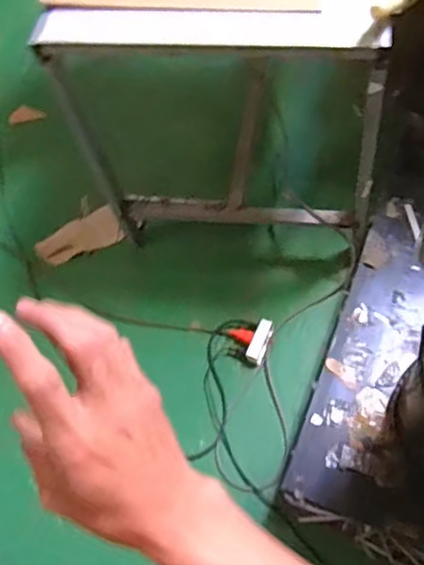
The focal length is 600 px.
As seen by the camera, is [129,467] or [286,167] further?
[286,167]

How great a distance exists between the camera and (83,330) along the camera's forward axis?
1.146ft

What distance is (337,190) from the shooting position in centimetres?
181.4

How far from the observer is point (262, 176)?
1783 mm

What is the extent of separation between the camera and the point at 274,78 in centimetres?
174.9

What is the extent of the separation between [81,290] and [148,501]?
5.021 feet

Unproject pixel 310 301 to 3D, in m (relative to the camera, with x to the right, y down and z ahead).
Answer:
(0.272, 0.051, 1.657)

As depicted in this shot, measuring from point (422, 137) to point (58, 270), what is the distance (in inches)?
44.87

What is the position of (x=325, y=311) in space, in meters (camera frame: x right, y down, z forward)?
(0.308, 0.077, 1.614)

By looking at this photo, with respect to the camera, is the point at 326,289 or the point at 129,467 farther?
the point at 326,289

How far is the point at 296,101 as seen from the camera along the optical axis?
1.764 metres

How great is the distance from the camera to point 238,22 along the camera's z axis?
1036 millimetres

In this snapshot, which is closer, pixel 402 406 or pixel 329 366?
pixel 402 406

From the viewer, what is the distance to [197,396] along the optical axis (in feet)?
5.091

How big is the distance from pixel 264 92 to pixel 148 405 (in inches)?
62.14

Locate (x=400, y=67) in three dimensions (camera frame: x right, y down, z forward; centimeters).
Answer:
(60.5, -68.8, 184.4)

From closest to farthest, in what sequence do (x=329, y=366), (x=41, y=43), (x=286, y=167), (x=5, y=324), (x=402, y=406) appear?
(x=5, y=324) < (x=41, y=43) < (x=402, y=406) < (x=329, y=366) < (x=286, y=167)

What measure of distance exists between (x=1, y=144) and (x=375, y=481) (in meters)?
1.625

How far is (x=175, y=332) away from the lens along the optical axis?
1.606 metres

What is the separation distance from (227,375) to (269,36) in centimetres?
87.0

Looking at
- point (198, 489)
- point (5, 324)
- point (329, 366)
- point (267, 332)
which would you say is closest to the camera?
point (5, 324)

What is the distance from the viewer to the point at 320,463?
4.287 feet

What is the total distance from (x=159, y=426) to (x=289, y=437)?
3.814ft
